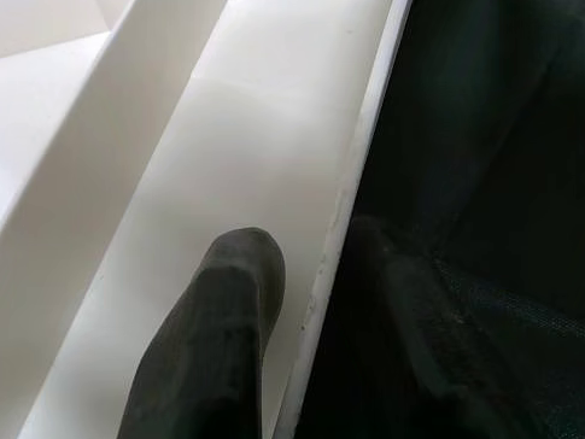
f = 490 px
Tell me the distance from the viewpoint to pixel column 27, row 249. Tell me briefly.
Pixel column 27, row 249 appears at a camera distance of 10.0 centimeters.

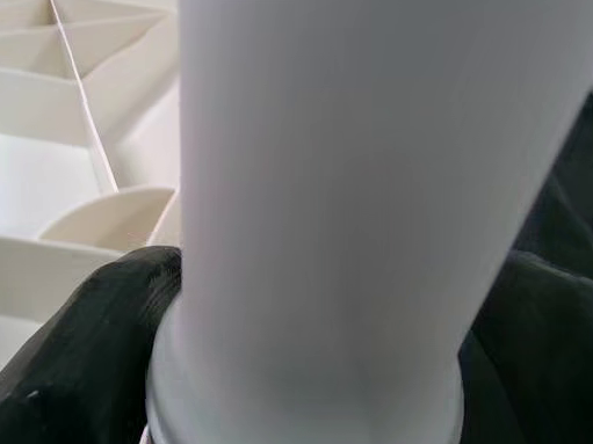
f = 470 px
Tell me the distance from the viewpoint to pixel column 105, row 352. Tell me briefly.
Pixel column 105, row 352 appears at a camera distance of 6.0 centimeters.

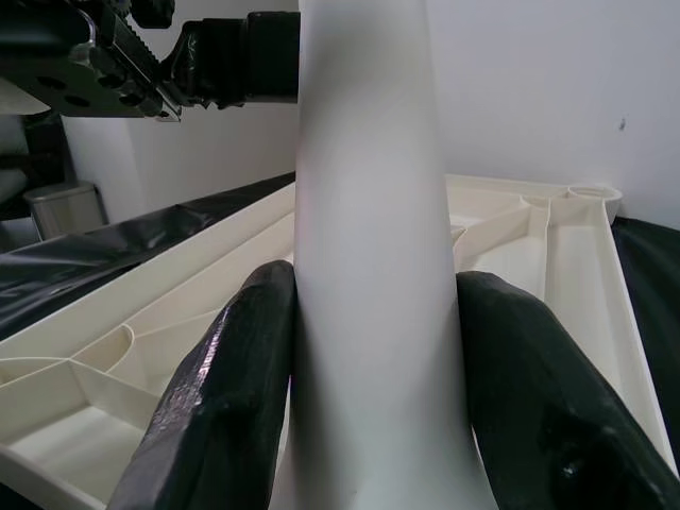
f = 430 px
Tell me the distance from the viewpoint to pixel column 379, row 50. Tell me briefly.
Pixel column 379, row 50 appears at a camera distance of 9.4 centimeters.

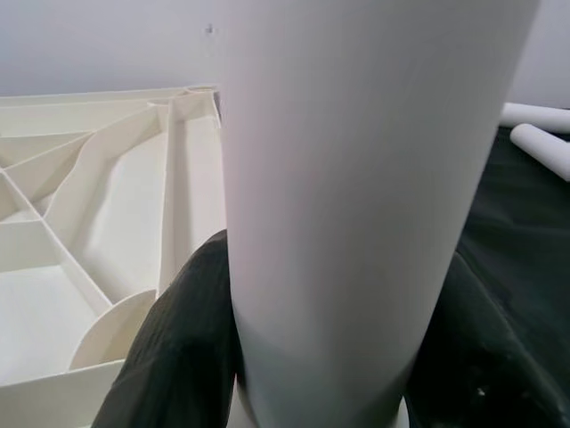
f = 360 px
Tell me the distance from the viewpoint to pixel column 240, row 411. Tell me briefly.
Pixel column 240, row 411 appears at a camera distance of 7.0 centimeters.

